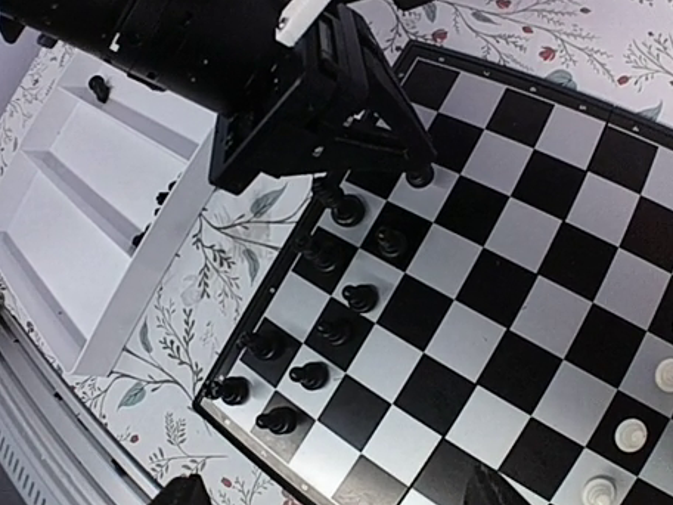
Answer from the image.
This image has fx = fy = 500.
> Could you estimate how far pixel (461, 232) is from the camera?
264 millimetres
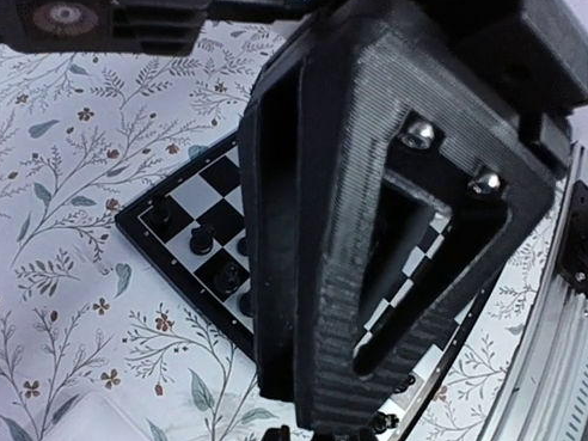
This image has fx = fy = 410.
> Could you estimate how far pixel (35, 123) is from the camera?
336 millimetres
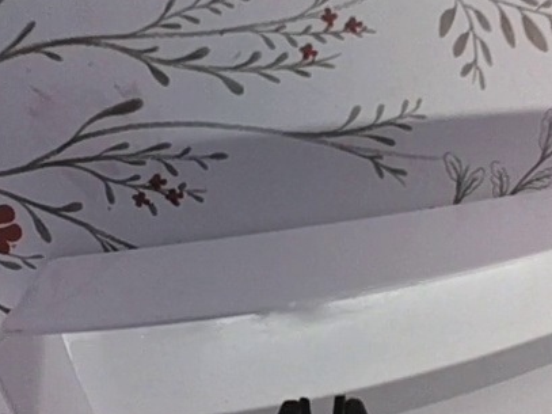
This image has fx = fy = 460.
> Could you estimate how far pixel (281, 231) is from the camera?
122 millimetres
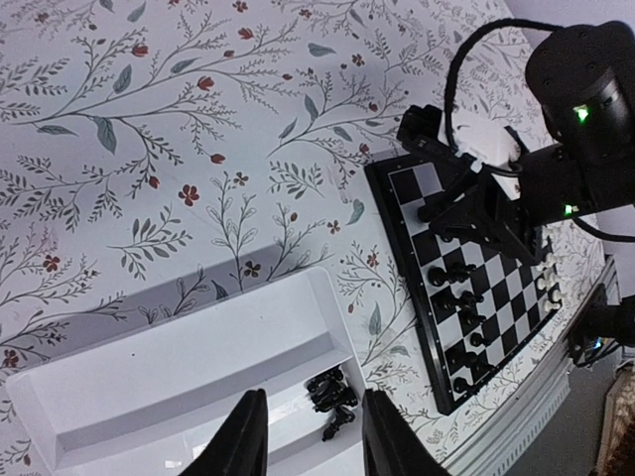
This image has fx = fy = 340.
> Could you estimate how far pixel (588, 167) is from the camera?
157 millimetres
